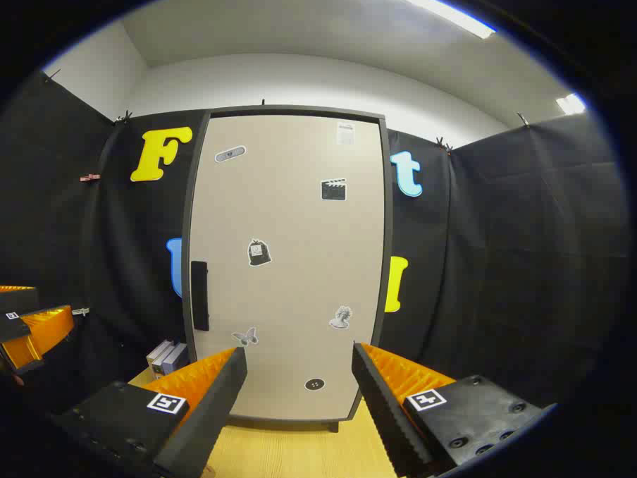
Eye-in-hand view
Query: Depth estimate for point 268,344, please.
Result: 35.6 cm
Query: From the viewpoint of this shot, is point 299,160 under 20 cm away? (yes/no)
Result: No
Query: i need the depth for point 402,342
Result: 96.2 cm
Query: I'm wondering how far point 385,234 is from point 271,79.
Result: 132.3 cm
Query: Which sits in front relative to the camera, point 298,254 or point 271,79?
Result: Point 298,254
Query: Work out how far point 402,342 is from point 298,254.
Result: 93.9 cm
